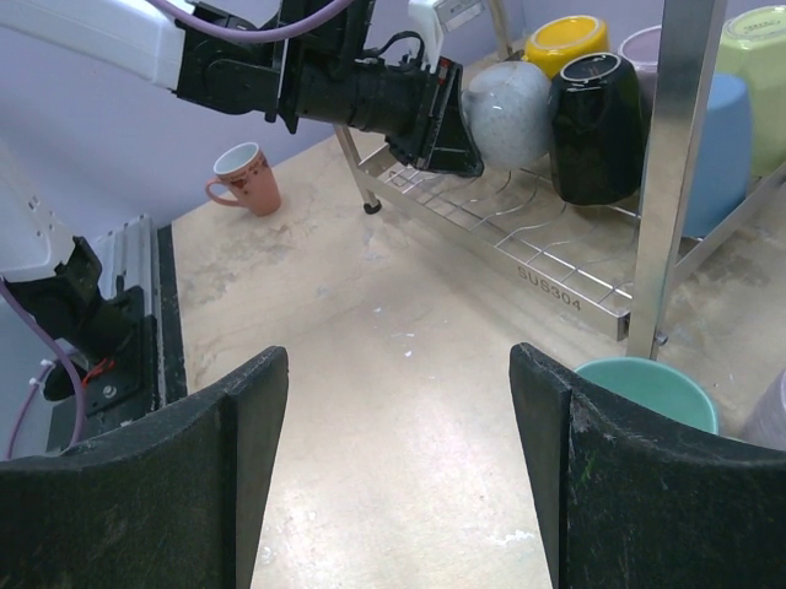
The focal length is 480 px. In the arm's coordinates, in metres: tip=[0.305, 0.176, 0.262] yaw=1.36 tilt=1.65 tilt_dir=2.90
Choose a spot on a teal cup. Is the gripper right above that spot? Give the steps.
Teal cup: at (647, 383)
Going straight down, the gripper lands at: (515, 568)
Error right in the picture ≈ 0.112 m
Error up in the picture ≈ 0.093 m
Picture right, in the arm's axes = (cos(yaw), sin(yaw)) = (cos(1.36), sin(1.36)) = (0.209, 0.978)
Picture up, in the arm's axes = (-sin(yaw), cos(yaw)) = (-0.978, 0.209)
Move = error right * picture right + error up * picture up = 0.112 * (0.209, 0.978) + 0.093 * (-0.978, 0.209) = (-0.068, 0.129) m
Goal = tip + move = (0.305, 0.176) + (-0.068, 0.129) = (0.237, 0.305) m
Distance to move = sqrt((-0.068)^2 + 0.129^2) = 0.146 m
Lined up (within 0.02 m)? 0.146 >= 0.02, so no
